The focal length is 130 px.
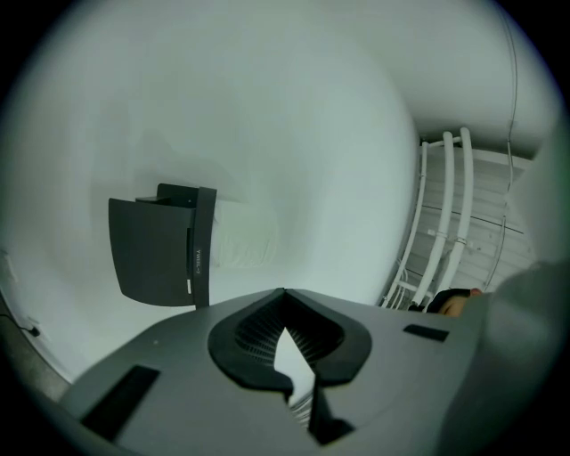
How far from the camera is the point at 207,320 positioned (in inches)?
2.19

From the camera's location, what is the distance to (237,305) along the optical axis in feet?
0.24

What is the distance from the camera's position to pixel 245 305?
7.5 centimetres

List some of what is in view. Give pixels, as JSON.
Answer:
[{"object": "holder", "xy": [161, 253]}, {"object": "pale roll", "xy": [245, 240]}]

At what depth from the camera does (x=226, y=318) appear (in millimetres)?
60

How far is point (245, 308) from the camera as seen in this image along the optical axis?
7.1cm

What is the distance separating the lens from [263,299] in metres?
0.08
